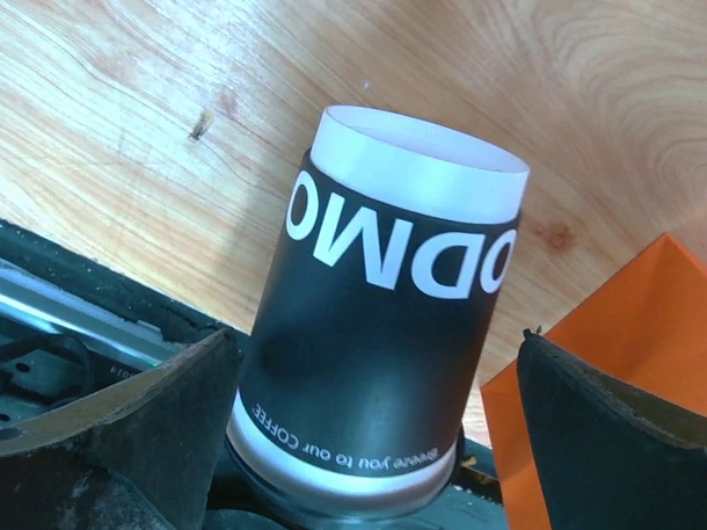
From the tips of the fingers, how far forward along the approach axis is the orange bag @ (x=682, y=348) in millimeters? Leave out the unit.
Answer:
8
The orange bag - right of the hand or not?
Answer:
Yes.
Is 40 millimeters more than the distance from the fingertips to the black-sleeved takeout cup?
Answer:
Yes.
